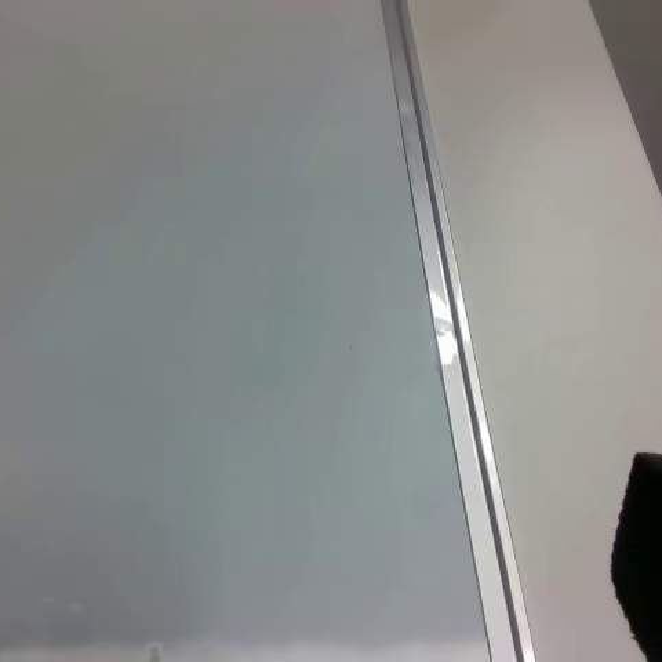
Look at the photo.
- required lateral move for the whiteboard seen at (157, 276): left
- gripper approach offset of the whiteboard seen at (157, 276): 0.34 metres
